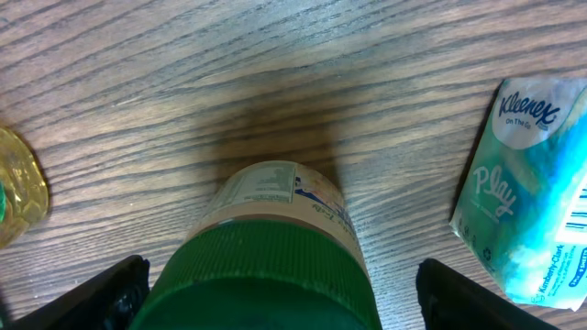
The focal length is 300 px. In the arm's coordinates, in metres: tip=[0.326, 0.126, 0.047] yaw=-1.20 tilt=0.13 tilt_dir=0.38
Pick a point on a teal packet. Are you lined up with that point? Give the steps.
Teal packet: pixel (518, 223)
Where the gripper would land: (291, 201)
Offset right in the picture: about 0.080 m
Offset up in the picture: about 0.012 m, ignoring height (the point only appears below the landing spot because of the viewpoint)
Picture right, in the arm's axes = (cos(yaw), sin(yaw)) = (cos(-1.20), sin(-1.20)) = (0.362, -0.932)
Picture up, in the arm's axes = (-sin(yaw), cos(yaw)) = (0.932, 0.362)
Move = offset right * picture right + offset up * picture up = 0.080 * (0.362, -0.932) + 0.012 * (0.932, 0.362) = (0.040, -0.070) m
Goal = tip + move = (0.326, 0.126) + (0.040, -0.070) = (0.366, 0.056) m
Length of the move = sqrt(0.040^2 + (-0.070)^2) = 0.081 m
Lined up (within 0.02 m)? 0.081 >= 0.02, so no
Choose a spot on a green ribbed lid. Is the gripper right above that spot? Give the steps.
Green ribbed lid: pixel (260, 275)
Where the gripper would land: (291, 201)
Offset right in the picture: about -0.006 m
Offset up in the picture: about 0.021 m, ignoring height (the point only appears below the landing spot because of the viewpoint)
Picture right, in the arm's axes = (cos(yaw), sin(yaw)) = (cos(-1.20), sin(-1.20)) = (0.362, -0.932)
Picture up, in the arm's axes = (-sin(yaw), cos(yaw)) = (0.932, 0.362)
Move = offset right * picture right + offset up * picture up = -0.006 * (0.362, -0.932) + 0.021 * (0.932, 0.362) = (0.017, 0.013) m
Goal = tip + move = (0.326, 0.126) + (0.017, 0.013) = (0.343, 0.139) m
Length of the move = sqrt(0.017^2 + 0.013^2) = 0.021 m
Lined up (within 0.02 m)? 0.021 >= 0.02, so no
